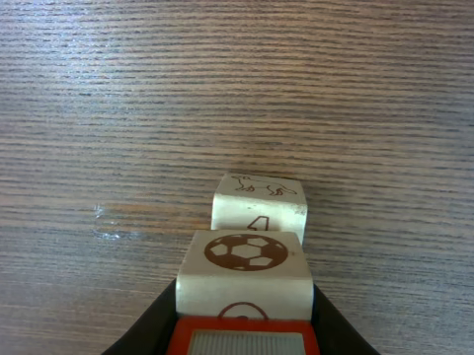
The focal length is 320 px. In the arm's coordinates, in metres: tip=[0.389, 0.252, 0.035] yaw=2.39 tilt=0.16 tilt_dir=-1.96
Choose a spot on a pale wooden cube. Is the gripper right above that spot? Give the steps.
Pale wooden cube: pixel (243, 279)
Spot straight below the gripper: (250, 228)
Error right in the image ≈ 0.002 m
Error up in the image ≈ 0.017 m, ignoring height (the point only appears below the landing spot because of the viewpoint)
Image right, in the arm's axes = (cos(yaw), sin(yaw)) = (cos(2.39), sin(2.39)) = (-0.731, 0.683)
Image up, in the arm's axes = (-sin(yaw), cos(yaw)) = (-0.683, -0.731)
Move = error right · image right + error up · image up = 0.002 · (-0.731, 0.683) + 0.017 · (-0.683, -0.731) = (-0.013, -0.011) m
New position = tip + move = (0.389, 0.252) + (-0.013, -0.011) = (0.376, 0.241) m
Distance to move = √((-0.013)² + (-0.011)²) = 0.017 m
Lined up (within 0.02 m)? 0.017 < 0.02, so yes
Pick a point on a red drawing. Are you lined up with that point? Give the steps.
Red drawing: pixel (250, 183)
Spot straight below the gripper: (250, 228)
Error right in the image ≈ 0.001 m
Error up in the image ≈ 0.025 m
Image right, in the arm's axes = (cos(yaw), sin(yaw)) = (cos(2.39), sin(2.39)) = (-0.731, 0.683)
Image up, in the arm's axes = (-sin(yaw), cos(yaw)) = (-0.683, -0.731)
Move = error right · image right + error up · image up = 0.001 · (-0.731, 0.683) + 0.025 · (-0.683, -0.731) = (-0.018, -0.018) m
New position = tip + move = (0.389, 0.252) + (-0.018, -0.018) = (0.371, 0.234) m
Distance to move = √((-0.018)² + (-0.018)²) = 0.025 m
Lined up (within 0.02 m)? 0.025 ≥ 0.02, so no
